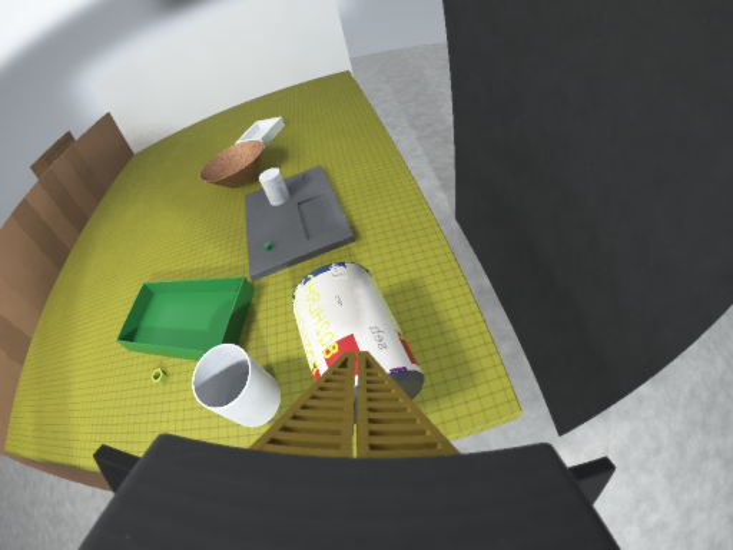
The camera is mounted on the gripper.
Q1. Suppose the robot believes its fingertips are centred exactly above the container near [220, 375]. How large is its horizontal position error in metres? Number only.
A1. 0.126

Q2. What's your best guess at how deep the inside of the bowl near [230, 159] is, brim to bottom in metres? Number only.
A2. 0.041

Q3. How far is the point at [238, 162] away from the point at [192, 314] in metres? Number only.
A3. 0.314

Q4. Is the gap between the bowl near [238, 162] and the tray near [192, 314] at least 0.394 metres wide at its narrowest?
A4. No

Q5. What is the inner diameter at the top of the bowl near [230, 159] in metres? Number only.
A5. 0.118

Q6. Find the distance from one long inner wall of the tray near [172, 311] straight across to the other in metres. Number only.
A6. 0.088

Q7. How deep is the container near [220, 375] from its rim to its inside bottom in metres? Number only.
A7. 0.050

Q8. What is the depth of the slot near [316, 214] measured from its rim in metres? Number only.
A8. 0.004

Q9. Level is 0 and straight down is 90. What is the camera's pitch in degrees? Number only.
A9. 50

